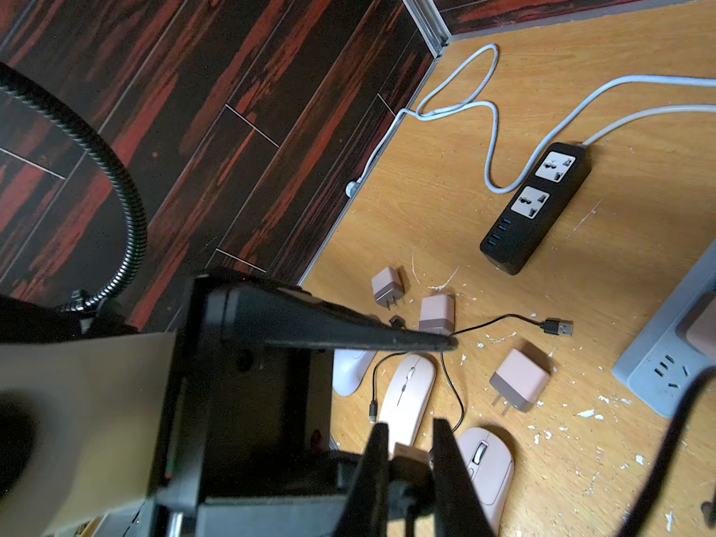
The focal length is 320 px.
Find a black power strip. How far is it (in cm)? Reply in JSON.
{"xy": [554, 180], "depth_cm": 37.4}
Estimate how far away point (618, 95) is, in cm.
39.9
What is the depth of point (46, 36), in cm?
41.5
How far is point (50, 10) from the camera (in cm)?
40.9
